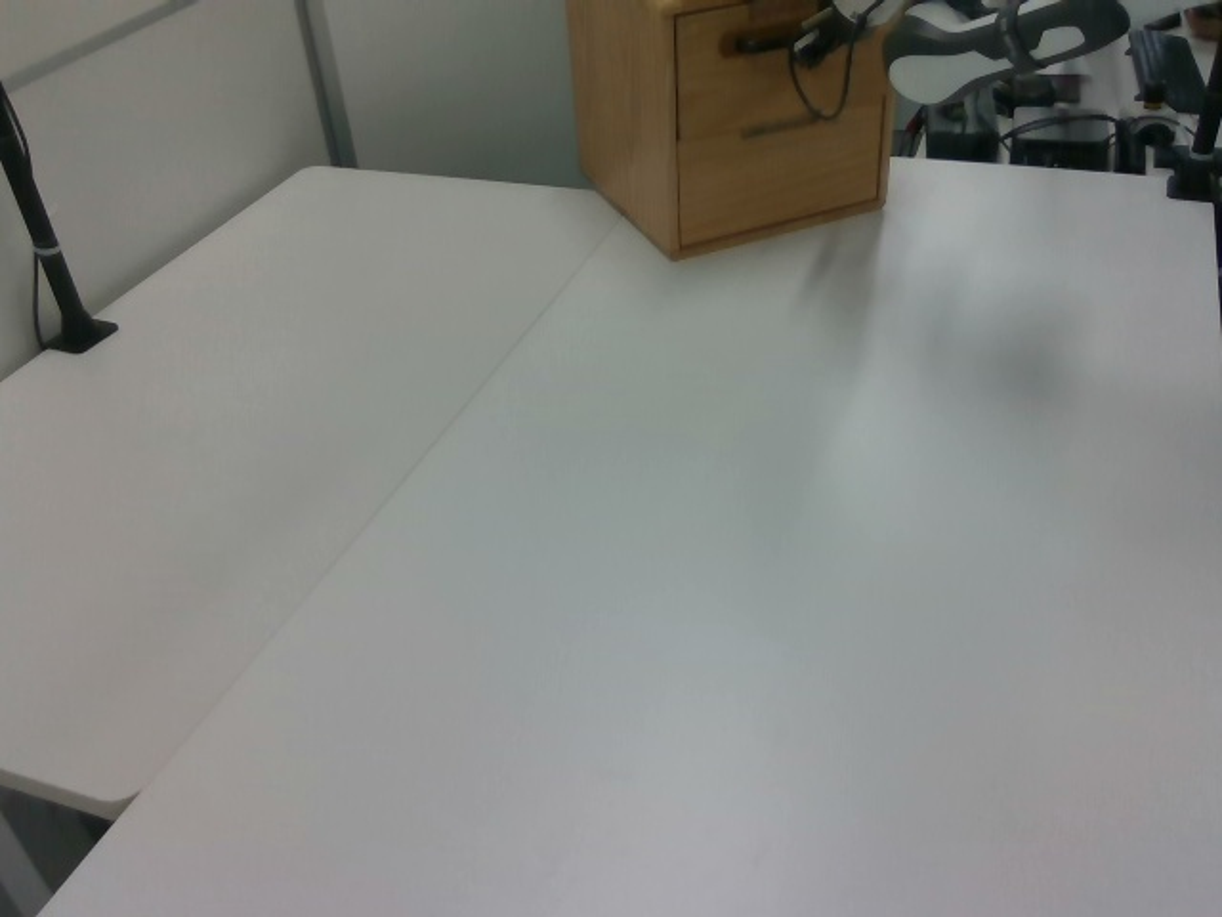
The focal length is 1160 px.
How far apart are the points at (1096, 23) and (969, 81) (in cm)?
14.4
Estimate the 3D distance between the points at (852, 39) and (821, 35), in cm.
3.8
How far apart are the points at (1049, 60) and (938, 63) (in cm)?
10.6
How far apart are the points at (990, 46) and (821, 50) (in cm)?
33.2
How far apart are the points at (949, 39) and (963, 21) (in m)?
0.04
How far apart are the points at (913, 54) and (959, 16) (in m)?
0.06
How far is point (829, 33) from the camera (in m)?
1.34
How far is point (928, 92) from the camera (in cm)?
118.2
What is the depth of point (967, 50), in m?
1.12
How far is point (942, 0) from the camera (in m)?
1.16
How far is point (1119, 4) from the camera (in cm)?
101.8
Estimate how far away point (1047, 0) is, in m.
1.05
